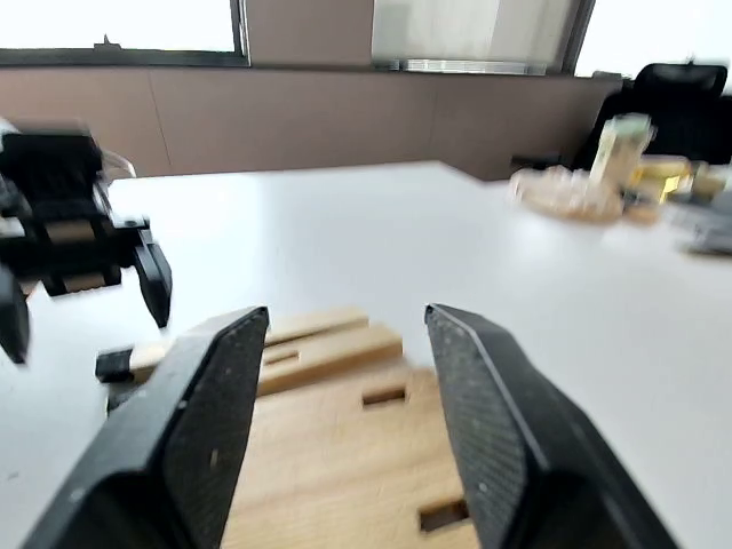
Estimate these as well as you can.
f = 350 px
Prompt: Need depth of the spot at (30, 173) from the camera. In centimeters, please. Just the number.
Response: 19.9

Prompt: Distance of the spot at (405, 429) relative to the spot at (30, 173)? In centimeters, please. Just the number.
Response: 26.8

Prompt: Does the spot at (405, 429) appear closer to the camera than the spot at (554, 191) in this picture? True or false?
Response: true

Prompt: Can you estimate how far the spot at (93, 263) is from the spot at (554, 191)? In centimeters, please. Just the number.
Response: 65.8

